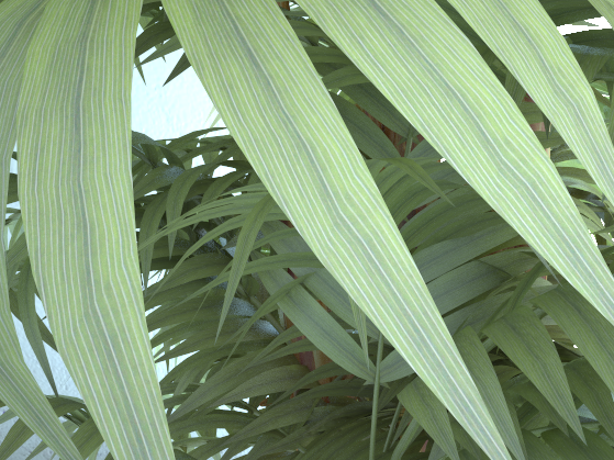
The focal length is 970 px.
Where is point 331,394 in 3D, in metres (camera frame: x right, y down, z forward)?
(0.01, 0.09, 0.54)

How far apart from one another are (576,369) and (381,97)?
177 millimetres

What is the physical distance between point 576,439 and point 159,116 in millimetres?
1421

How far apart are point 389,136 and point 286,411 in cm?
16

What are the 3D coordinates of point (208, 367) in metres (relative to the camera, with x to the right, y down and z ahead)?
(-0.06, 0.09, 0.65)

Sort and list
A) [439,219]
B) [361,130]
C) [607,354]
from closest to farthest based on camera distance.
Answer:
[607,354]
[439,219]
[361,130]

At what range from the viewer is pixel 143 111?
1683 mm

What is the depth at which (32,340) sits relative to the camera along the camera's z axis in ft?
1.53

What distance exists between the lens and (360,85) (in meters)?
0.47

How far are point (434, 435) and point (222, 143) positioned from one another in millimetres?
260

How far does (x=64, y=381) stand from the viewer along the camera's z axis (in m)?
2.21

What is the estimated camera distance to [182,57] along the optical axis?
0.52 metres

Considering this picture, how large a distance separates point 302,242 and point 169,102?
49.3 inches

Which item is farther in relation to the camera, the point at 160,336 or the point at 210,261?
the point at 160,336

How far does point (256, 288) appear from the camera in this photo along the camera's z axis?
55 centimetres

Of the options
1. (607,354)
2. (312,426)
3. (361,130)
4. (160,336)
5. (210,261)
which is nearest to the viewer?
(607,354)

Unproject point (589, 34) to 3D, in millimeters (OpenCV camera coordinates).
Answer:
(111, -77, 372)

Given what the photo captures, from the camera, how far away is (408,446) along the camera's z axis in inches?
17.2

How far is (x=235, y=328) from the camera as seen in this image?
1.79 ft

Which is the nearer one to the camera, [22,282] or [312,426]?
[22,282]

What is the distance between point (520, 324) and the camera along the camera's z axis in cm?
32

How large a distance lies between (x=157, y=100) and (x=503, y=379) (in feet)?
4.26

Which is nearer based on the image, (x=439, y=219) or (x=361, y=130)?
(x=439, y=219)
